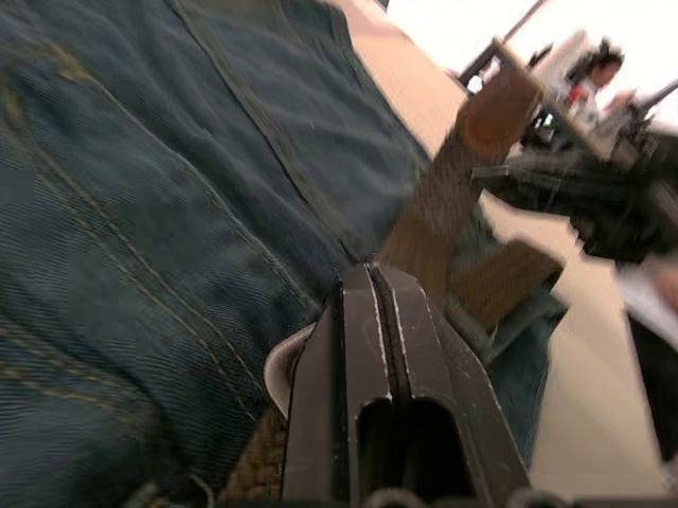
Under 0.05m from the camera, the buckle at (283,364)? No
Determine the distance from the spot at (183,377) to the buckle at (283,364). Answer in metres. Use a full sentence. Going straight from the spot at (183,377) to the buckle at (283,364) covers 0.023m.
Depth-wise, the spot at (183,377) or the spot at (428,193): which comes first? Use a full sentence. Of the spot at (183,377) and the spot at (428,193), the one in front from the camera's view is the spot at (183,377).
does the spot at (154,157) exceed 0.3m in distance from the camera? No
